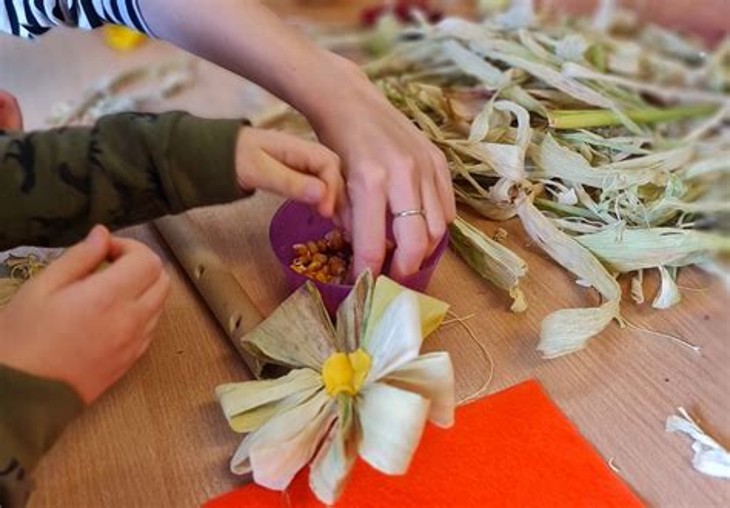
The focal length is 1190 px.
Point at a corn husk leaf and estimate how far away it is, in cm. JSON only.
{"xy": [587, 270], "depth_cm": 79.5}
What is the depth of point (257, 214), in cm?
86.0
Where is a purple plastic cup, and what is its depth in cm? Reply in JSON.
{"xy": [314, 230], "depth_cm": 80.4}
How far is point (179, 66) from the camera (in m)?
1.06
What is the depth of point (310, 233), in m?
0.81
